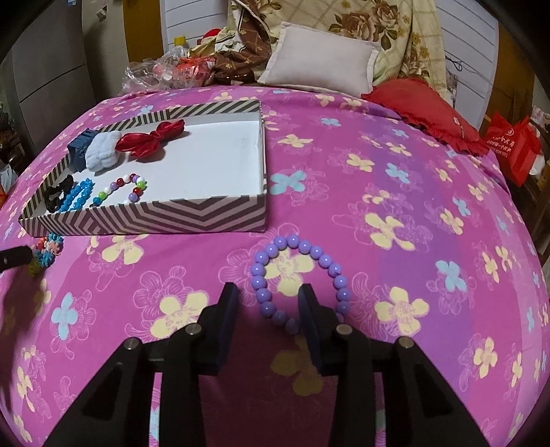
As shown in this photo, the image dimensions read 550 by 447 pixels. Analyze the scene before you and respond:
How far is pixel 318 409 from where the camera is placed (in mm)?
83

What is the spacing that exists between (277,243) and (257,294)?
0.040 meters

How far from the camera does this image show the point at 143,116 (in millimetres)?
263

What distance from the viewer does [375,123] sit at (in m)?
0.331

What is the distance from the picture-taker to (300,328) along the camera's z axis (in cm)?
11.4

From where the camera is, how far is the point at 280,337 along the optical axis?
0.111 meters

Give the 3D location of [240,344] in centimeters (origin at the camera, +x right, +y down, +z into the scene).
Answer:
(-1.4, 6.2, 10.9)

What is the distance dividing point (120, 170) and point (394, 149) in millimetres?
398

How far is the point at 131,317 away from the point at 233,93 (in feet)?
1.567

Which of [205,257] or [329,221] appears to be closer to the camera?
[205,257]

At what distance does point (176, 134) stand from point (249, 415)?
1.068 ft

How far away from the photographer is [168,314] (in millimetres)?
118

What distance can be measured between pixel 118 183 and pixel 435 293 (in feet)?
1.081

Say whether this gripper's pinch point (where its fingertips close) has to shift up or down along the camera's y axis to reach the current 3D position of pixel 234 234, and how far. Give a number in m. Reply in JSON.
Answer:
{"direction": "up", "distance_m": 0.037}

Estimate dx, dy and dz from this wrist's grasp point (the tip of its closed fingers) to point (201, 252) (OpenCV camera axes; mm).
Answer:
(-47, -24, 18)

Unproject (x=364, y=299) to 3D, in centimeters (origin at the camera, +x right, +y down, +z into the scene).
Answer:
(6.6, 4.3, 12.4)

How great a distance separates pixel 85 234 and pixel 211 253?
0.141 metres

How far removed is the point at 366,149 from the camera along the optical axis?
253mm

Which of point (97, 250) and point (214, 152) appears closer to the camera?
point (97, 250)

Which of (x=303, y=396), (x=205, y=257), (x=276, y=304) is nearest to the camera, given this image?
(x=303, y=396)

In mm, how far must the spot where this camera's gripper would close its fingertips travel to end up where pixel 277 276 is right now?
13

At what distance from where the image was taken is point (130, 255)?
0.472ft

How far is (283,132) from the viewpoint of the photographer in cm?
27.0

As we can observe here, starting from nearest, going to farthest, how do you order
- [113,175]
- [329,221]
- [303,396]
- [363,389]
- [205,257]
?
1. [363,389]
2. [303,396]
3. [205,257]
4. [329,221]
5. [113,175]

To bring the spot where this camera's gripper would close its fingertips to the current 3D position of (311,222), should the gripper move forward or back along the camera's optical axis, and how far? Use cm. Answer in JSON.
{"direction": "forward", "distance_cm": 3.6}

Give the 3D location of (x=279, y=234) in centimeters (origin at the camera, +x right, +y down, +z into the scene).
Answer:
(1.0, -0.1, 15.7)
